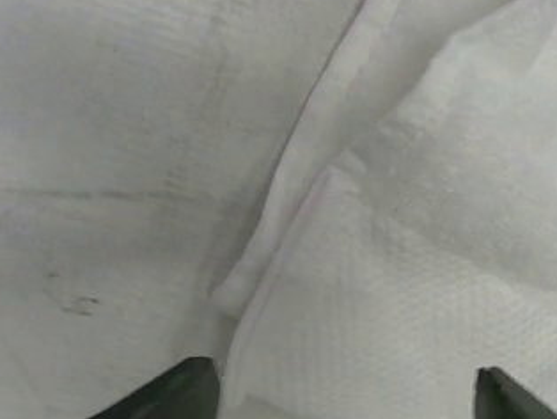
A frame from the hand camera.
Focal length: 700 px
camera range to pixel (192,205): 21.0 cm
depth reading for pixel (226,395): 22.8 cm
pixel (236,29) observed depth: 20.0 cm
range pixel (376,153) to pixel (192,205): 5.9 cm
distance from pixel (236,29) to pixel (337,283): 8.4 cm
